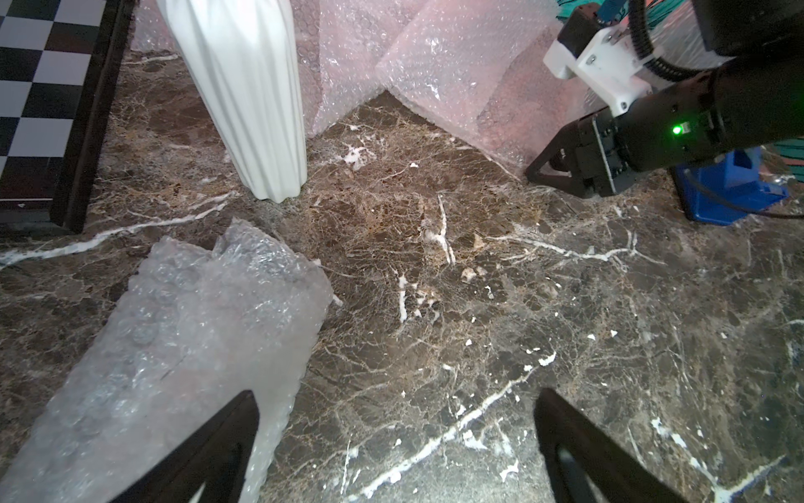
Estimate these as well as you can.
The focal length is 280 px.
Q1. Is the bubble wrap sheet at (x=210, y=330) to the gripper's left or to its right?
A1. Left, that's it.

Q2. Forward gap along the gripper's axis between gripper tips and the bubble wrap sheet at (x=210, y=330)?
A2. 4.8 cm along the approach axis.

